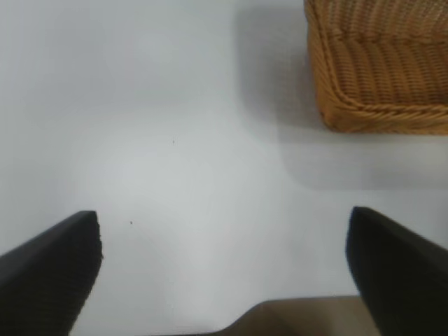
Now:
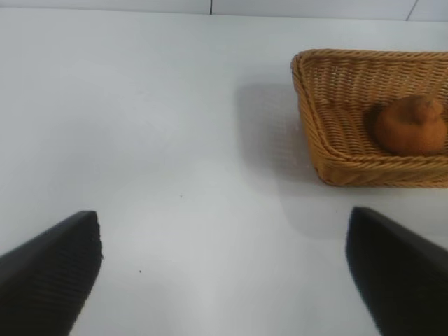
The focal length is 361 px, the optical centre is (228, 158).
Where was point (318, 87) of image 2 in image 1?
[331, 15]
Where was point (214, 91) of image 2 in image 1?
[211, 16]
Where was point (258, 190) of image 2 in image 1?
[257, 136]
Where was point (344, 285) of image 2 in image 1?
[342, 238]
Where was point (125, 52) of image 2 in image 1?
out of view
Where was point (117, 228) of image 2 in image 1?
[105, 176]
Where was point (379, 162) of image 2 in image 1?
[395, 111]
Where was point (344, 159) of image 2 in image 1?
[356, 109]
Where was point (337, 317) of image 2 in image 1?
[333, 270]
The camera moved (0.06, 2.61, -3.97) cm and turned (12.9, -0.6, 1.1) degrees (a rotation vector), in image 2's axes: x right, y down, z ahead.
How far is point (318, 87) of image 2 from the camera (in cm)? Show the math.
In image 1: (331, 15)
Lens distortion: small
Without the rotation = (331, 15) rotated by (-12.9, 0.6, -1.1) degrees = (327, 101)
Parallax in y = 101 - 87 = 14 px
Pixels from centre = 101 - 158 = -57 px
Depth = (focal length * move down - pixels from centre * move ahead) / parallax = (361 * 2.61 - (-57) * (-3.97)) / 14 = (942.21 - 226.29) / 14 = 715.92 / 14 = 51.1 cm
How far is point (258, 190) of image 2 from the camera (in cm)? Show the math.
In image 1: (257, 136)
Lens distortion: small
Without the rotation = (257, 136) rotated by (-12.9, 0.6, -1.1) degrees = (262, 217)
Parallax in y = 217 - 190 = 27 px
Pixels from centre = 217 - 158 = 59 px
Depth = (focal length * move down - pixels from centre * move ahead) / parallax = (361 * 2.61 - 59 * (-3.97)) / 27 = (942.21 - (-234.23)) / 27 = 1176.44 / 27 = 43.6 cm
